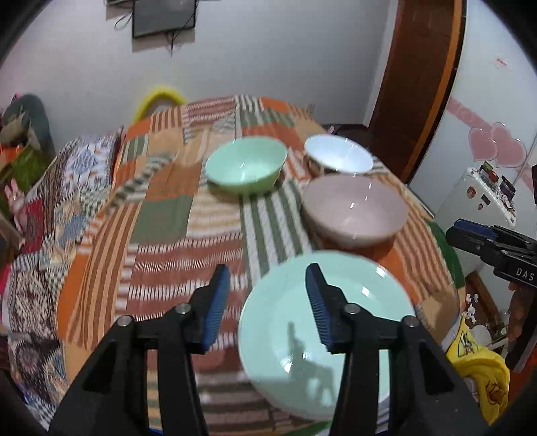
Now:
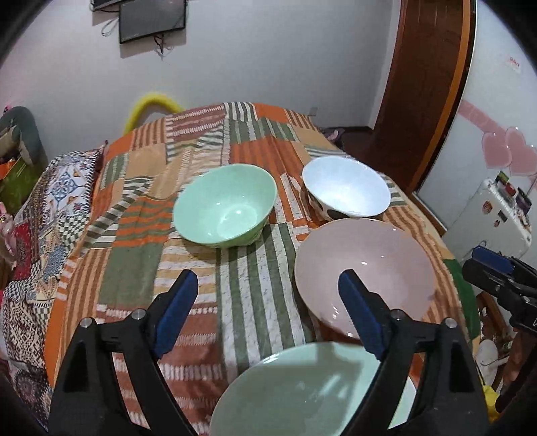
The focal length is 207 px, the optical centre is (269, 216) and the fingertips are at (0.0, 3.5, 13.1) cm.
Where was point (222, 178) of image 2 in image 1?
[242, 145]
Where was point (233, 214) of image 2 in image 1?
[252, 170]
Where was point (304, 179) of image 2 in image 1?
[306, 147]
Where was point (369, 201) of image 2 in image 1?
[356, 166]
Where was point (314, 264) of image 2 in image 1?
[316, 203]
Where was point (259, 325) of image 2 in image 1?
[277, 242]
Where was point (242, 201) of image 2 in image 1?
[259, 161]
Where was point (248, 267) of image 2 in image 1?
[266, 205]
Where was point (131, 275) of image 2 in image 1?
[164, 220]
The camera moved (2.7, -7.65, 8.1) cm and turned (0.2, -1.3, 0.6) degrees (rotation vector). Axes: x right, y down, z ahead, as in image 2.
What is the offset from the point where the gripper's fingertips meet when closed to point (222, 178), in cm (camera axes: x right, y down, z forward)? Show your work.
Match in image 1: (242, 145)
Lens distortion: too large to triangulate
Depth ≈ 31.1 cm
Right of the camera ≈ -7.2 cm
Down from the camera ≈ -5.9 cm
Offset = (right, down, depth) - fingertips = (-7.2, -5.9, 31.1) - (0.0, 3.5, 13.1) = (-7.2, -9.4, 18.0) cm
If I closed now, would that point be between the fingertips? no
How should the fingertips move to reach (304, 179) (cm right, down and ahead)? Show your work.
Match in image 1: (306, 147)
Lens distortion: too large to triangulate
Depth ≈ 28.9 cm
Right of the camera ≈ 5.0 cm
Down from the camera ≈ -5.4 cm
Offset = (right, down, depth) - fingertips = (5.0, -5.4, 28.9) - (0.0, 3.5, 13.1) = (5.0, -8.9, 15.8) cm
If I closed now, would that point be between the fingertips? no
